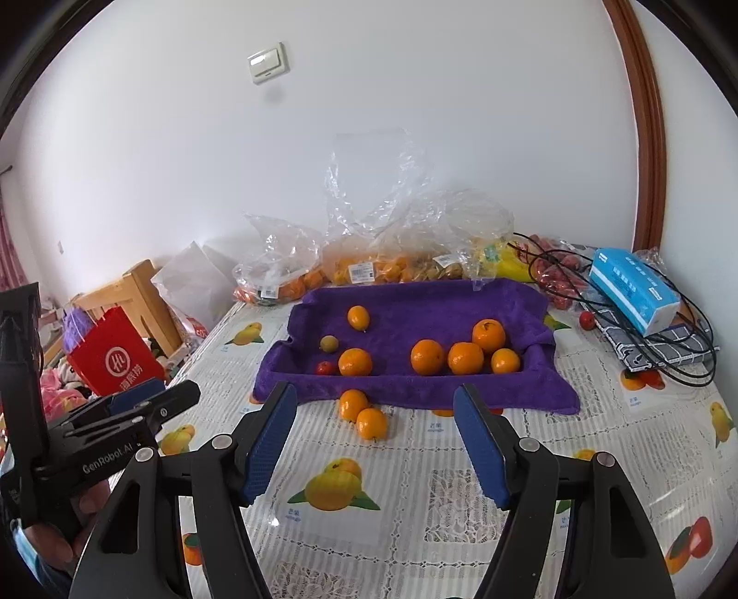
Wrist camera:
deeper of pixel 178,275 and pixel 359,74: pixel 178,275
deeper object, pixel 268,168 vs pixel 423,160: pixel 268,168
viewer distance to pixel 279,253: 47.4 cm
